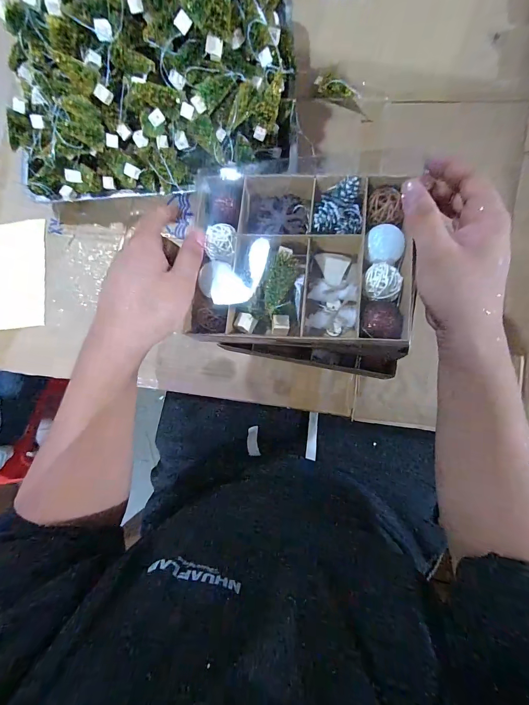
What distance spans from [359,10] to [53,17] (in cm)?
48.5

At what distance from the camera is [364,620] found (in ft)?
1.13

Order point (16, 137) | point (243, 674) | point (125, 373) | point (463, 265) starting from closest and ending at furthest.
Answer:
1. point (463, 265)
2. point (125, 373)
3. point (243, 674)
4. point (16, 137)

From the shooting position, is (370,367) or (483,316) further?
(370,367)

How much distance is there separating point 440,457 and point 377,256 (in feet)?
0.69

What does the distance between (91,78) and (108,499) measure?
1.630 feet

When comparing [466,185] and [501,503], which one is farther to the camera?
[501,503]

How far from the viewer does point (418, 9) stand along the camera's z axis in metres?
0.54

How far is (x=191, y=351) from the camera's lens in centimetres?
51.3

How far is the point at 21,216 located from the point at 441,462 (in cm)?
75.1

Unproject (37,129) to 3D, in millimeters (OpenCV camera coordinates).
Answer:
(-321, -315, 457)

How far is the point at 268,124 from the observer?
1.492ft

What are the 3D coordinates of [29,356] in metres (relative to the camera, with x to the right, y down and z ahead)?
(-0.410, 0.007, 0.565)

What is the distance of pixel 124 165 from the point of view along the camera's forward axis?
0.46 m

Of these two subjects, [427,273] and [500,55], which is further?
[500,55]

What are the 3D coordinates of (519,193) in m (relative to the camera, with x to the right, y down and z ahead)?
(0.371, -0.232, 0.471)

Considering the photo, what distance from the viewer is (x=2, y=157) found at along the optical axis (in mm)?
571

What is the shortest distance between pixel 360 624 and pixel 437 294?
347 millimetres

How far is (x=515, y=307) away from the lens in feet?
1.50

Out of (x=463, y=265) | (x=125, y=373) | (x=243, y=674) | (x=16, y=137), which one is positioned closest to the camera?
(x=463, y=265)

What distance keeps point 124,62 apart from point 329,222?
0.36 metres

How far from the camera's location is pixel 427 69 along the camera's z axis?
0.53 metres

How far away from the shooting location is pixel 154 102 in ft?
1.35
